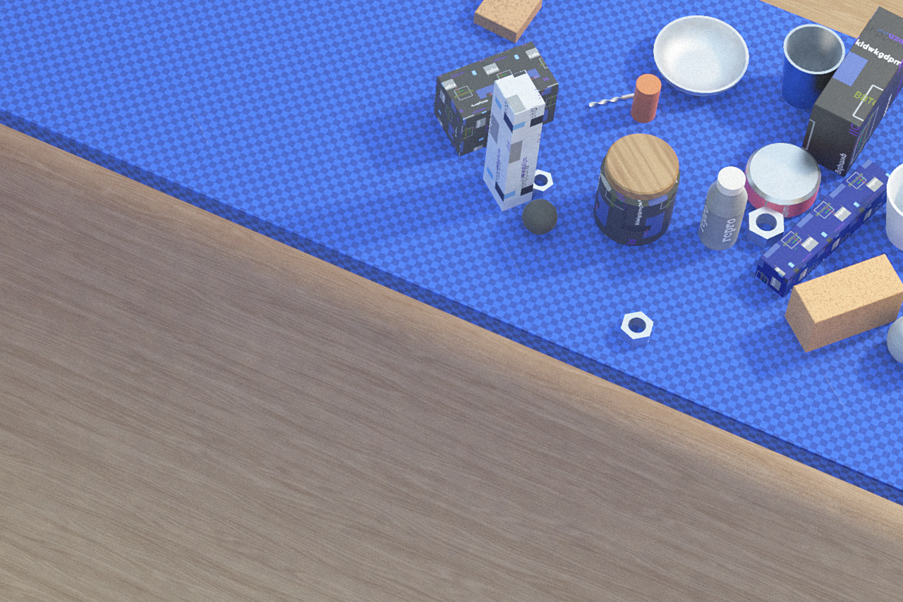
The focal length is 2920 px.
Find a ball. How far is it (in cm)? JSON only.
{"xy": [540, 216], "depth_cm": 322.8}
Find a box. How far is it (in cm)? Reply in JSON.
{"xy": [513, 139], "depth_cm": 315.4}
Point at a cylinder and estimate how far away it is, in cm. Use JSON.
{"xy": [645, 98], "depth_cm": 330.5}
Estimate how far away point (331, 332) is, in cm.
388.5
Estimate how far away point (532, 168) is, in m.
3.225
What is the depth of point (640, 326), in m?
3.202
